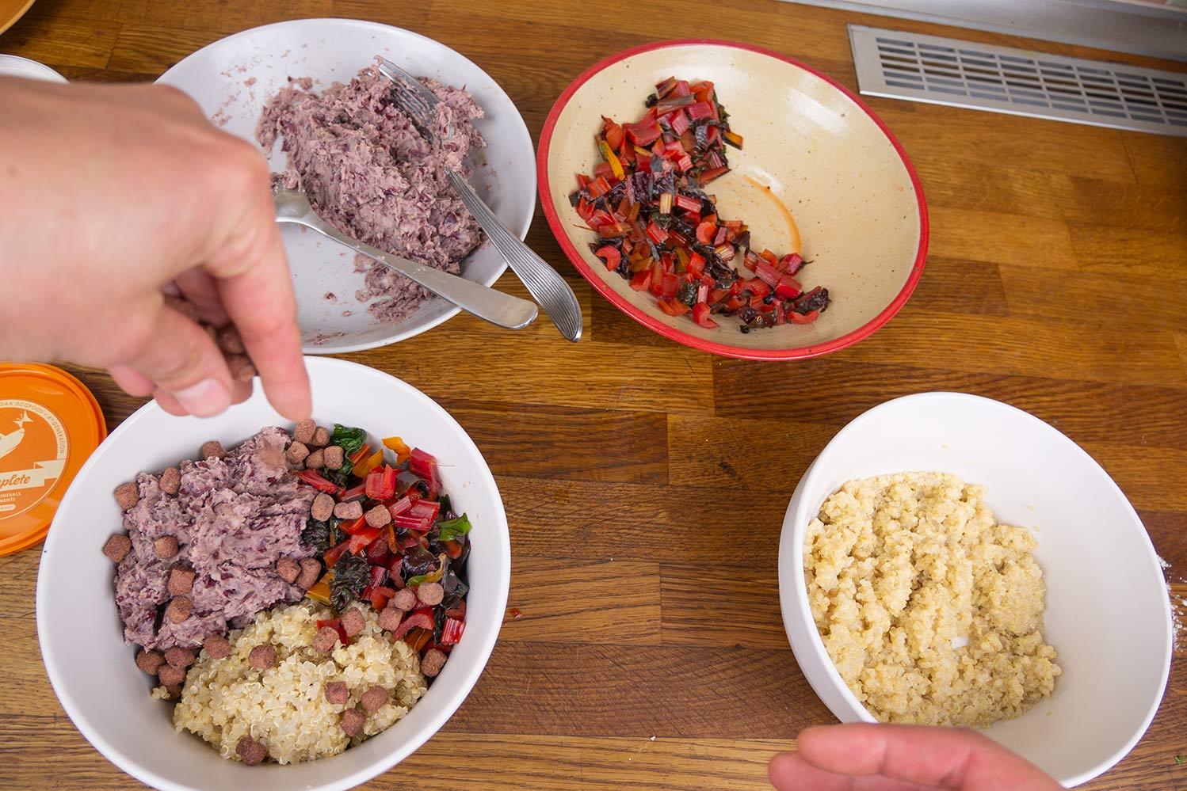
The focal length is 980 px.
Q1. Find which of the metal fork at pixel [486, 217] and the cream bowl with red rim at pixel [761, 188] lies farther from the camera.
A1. cream bowl with red rim

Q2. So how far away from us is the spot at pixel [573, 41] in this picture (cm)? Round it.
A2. 63

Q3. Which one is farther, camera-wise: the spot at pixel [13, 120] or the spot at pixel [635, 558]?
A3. spot at pixel [635, 558]

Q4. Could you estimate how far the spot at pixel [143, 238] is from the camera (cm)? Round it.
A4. 30

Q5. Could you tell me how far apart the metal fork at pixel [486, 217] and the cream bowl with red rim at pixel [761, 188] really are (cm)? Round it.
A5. 19

